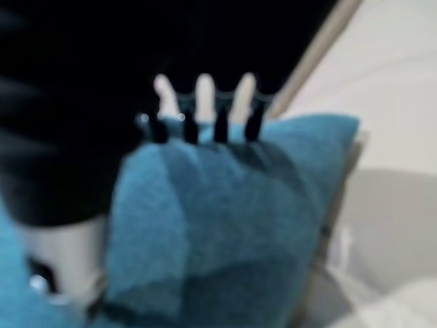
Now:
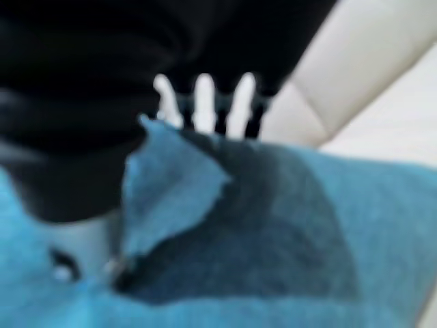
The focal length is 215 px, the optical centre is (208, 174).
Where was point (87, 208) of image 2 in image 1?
on the gripper
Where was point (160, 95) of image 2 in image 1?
on the gripper
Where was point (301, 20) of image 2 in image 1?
on the gripper
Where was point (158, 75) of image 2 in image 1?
on the gripper
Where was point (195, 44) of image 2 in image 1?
on the gripper
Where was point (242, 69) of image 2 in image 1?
on the gripper
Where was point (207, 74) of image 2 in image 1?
on the gripper
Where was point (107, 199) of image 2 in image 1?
on the gripper
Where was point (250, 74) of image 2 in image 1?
on the gripper
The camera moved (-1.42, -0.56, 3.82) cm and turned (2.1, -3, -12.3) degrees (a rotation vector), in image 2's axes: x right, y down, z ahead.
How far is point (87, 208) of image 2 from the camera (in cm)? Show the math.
Same point in image 1: it moves with the camera, so can't triangulate
Depth ~ 6.0 cm
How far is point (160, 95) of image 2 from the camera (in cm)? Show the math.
Same point in image 1: it moves with the camera, so can't triangulate
Depth ~ 5.9 cm
